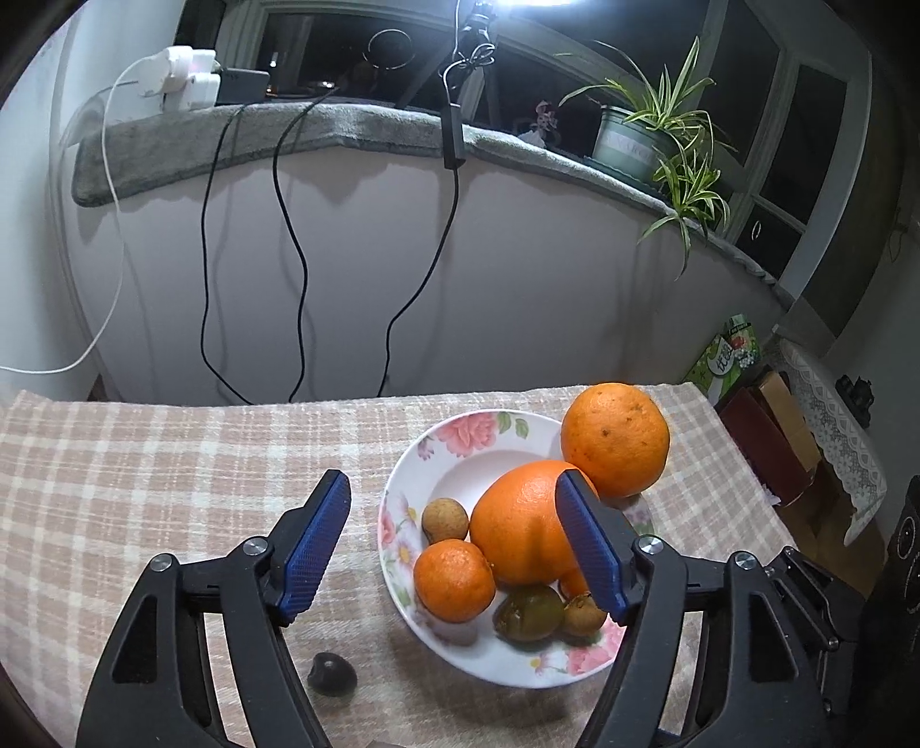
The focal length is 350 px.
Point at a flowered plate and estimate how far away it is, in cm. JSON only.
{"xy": [458, 458], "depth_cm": 21.7}
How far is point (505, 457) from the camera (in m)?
0.23
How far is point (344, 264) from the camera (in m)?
0.36
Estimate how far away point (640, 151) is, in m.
0.38
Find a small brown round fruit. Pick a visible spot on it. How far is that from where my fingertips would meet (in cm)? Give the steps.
Where the fingertips would meet: pixel (452, 474), depth ≈ 13.1 cm
Small brown round fruit: pixel (445, 521), depth ≈ 16.7 cm
Forward = object depth − fingertip depth = 16.7 − 13.1 = 3.6 cm
Right of the fingertips ≈ -0.3 cm
Down from the fingertips ≈ 3.4 cm
Straight-line distance = √(forward² + right² + down²) = √(3.6² + (-0.3)² + 3.4²) = 5.0 cm
